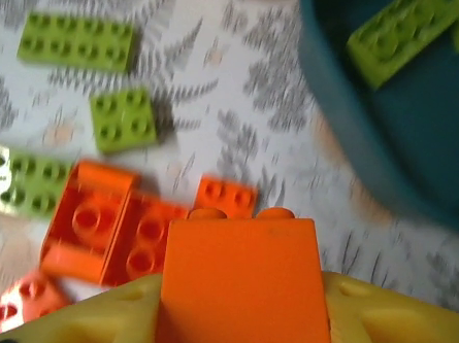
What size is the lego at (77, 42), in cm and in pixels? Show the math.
True size ~ 6.3 cm
Edges: (21, 36), (133, 48)
Size in the image = sqrt((133 - 21)**2 + (48 - 36)**2) = 113 px
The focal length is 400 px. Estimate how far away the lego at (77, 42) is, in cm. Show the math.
Depth = focal length * true size / size in the image = 400 * 6.3 / 113 = 22.3 cm
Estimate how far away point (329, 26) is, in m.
0.251
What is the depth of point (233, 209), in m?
0.215
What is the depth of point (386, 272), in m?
0.220
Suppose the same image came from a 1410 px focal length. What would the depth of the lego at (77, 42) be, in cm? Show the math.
Depth = focal length * true size / size in the image = 1410 * 6.3 / 113 = 78.6 cm
